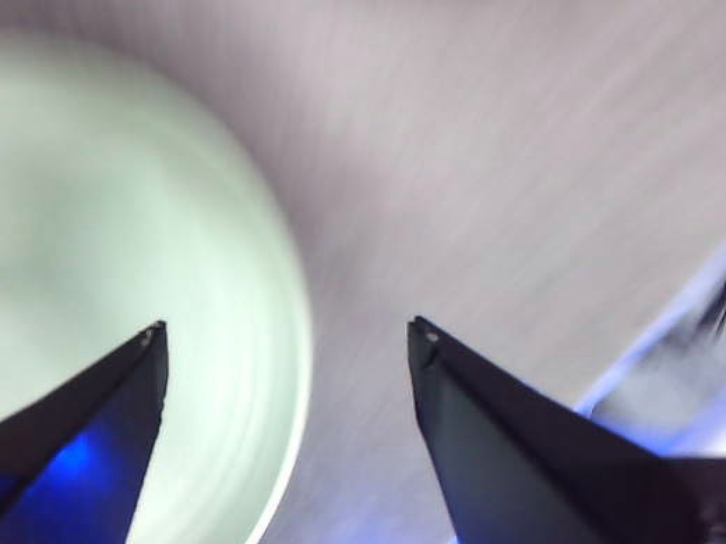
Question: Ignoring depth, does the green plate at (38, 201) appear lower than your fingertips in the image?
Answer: No.

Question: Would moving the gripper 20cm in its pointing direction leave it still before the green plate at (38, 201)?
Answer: no

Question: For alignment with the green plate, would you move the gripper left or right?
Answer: To line up with the green plate, the gripper must shift left.

